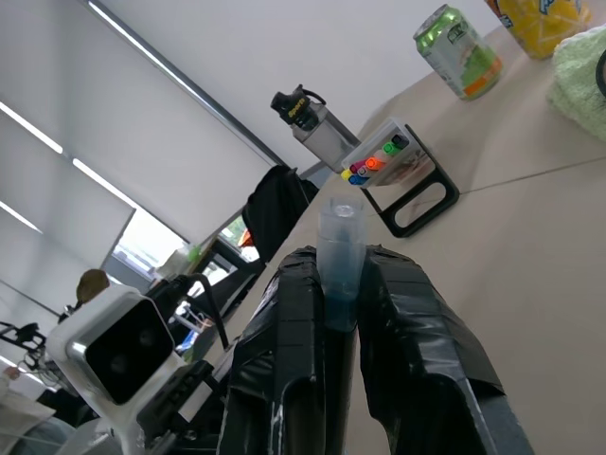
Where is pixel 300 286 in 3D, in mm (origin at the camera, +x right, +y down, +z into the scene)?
(0, 11, 72)

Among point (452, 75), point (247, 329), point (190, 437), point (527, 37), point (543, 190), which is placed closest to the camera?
point (247, 329)

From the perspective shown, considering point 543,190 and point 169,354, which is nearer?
point 169,354

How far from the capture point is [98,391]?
0.571 feet

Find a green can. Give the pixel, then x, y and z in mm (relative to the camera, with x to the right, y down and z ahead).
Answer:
[457,50], at (186, -207, 433)

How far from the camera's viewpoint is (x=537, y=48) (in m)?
0.381

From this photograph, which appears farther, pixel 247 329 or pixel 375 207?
pixel 375 207

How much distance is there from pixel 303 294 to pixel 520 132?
354 mm

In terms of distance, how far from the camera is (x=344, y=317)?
8.1 centimetres

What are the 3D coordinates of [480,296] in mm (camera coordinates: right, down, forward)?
(122, 46, 251)

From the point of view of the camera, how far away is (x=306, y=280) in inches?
2.96

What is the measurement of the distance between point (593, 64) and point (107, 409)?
1.227 ft

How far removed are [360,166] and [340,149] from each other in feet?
1.073

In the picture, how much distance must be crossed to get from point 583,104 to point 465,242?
12.5 cm

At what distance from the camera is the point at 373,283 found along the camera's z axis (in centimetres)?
7.5

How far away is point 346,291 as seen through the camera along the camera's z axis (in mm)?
81

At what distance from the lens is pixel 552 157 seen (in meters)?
0.284

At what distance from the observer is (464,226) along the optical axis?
318 mm
